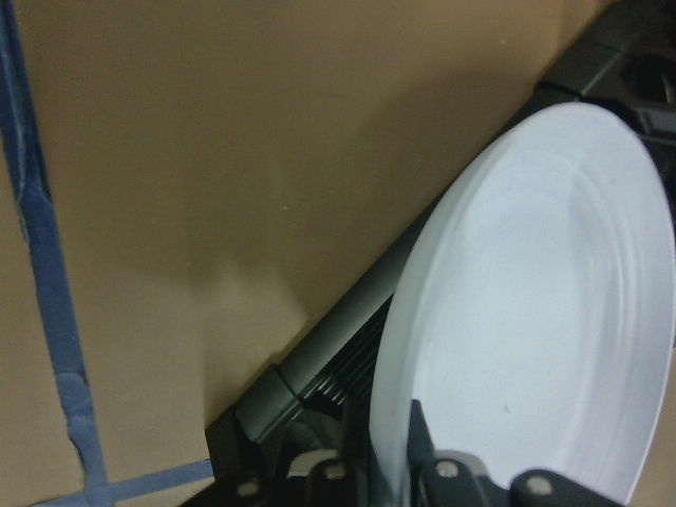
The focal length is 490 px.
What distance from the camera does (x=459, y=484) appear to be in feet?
0.353

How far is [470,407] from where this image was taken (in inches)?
7.19

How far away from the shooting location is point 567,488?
0.340ft

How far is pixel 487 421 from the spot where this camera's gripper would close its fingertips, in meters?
0.054

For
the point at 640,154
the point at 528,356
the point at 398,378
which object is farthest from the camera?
the point at 528,356

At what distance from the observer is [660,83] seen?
18.4cm

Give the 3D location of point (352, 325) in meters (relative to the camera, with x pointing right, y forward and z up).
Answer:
(0.005, 0.193, -0.028)

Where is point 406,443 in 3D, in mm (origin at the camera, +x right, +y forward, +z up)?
(17, 129, -49)

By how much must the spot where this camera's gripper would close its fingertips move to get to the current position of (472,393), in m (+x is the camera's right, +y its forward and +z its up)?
(0.037, 0.022, 0.006)

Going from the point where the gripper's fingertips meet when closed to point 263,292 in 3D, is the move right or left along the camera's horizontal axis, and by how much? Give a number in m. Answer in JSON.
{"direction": "left", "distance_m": 0.042}

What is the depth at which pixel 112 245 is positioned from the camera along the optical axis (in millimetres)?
163

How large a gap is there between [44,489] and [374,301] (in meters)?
0.143

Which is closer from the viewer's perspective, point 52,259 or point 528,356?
point 52,259

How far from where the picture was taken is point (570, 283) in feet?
0.673

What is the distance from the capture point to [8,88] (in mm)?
137

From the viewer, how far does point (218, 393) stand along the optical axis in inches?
7.75

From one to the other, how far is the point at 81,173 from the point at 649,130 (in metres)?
0.194

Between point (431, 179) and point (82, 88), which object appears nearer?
point (82, 88)

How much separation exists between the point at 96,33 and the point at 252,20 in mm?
46

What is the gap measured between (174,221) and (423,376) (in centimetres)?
10.0

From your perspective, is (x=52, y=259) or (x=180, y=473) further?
(x=180, y=473)

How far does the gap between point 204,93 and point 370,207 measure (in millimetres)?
74

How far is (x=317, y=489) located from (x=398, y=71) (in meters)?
0.142

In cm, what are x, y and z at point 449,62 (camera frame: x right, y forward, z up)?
(4.1, 18.7, 7.3)

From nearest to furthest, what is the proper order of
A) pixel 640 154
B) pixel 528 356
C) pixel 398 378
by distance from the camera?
pixel 398 378 → pixel 640 154 → pixel 528 356

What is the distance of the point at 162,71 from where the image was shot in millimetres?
151

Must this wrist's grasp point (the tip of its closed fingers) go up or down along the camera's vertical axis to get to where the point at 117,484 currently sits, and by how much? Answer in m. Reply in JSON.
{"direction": "down", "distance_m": 0.033}
